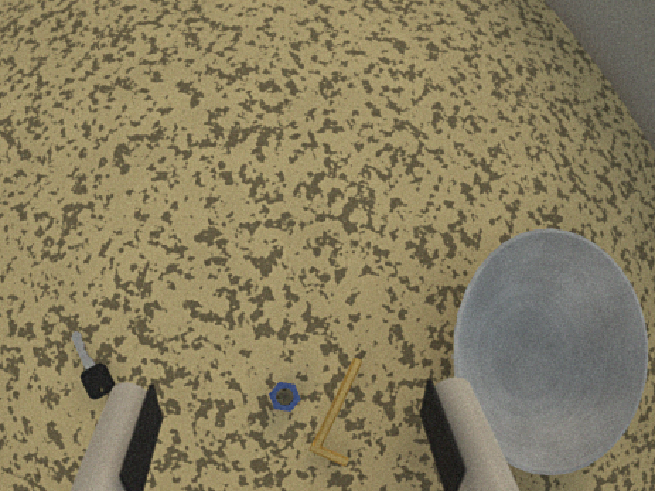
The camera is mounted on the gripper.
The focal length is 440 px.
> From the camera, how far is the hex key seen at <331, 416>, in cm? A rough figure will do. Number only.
29
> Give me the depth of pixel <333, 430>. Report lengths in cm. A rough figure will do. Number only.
29
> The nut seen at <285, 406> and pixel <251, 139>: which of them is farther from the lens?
pixel <251, 139>
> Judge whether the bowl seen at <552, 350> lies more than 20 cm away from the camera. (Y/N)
Y
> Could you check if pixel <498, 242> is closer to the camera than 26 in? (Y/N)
Y
